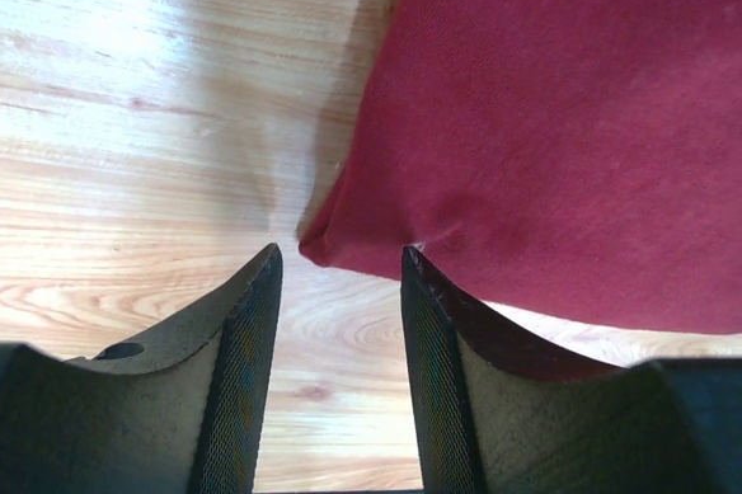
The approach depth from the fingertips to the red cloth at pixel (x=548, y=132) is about 2 cm.
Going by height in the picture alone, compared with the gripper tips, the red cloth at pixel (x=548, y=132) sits higher.
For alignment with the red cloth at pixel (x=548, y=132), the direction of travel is right.
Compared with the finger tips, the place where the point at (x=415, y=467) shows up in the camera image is lower.
